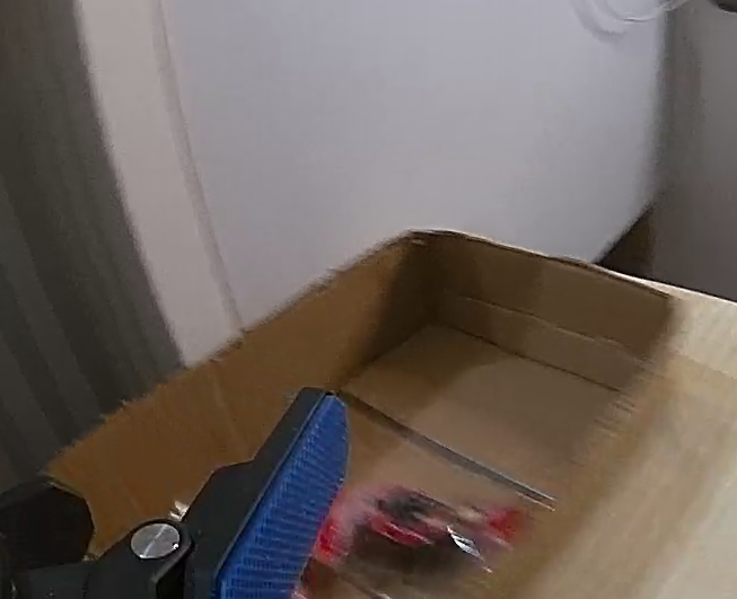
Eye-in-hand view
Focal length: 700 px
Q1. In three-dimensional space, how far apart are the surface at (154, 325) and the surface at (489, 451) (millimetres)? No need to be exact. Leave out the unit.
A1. 175

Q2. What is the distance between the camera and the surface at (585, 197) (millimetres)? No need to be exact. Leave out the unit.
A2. 639

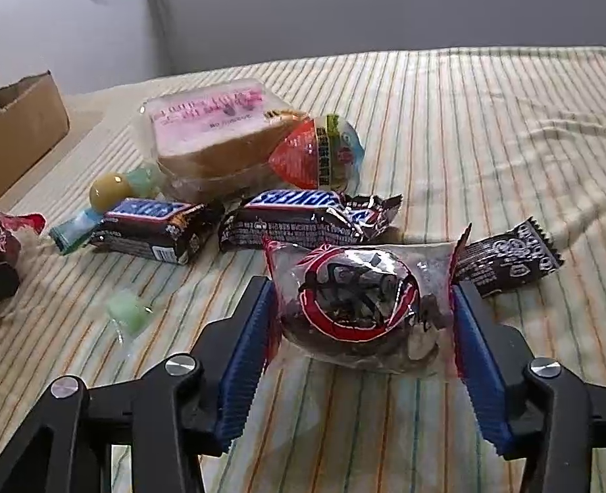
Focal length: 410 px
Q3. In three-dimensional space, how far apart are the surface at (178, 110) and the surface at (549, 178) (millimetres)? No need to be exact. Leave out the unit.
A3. 213

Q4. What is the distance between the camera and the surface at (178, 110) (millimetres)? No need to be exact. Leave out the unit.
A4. 228

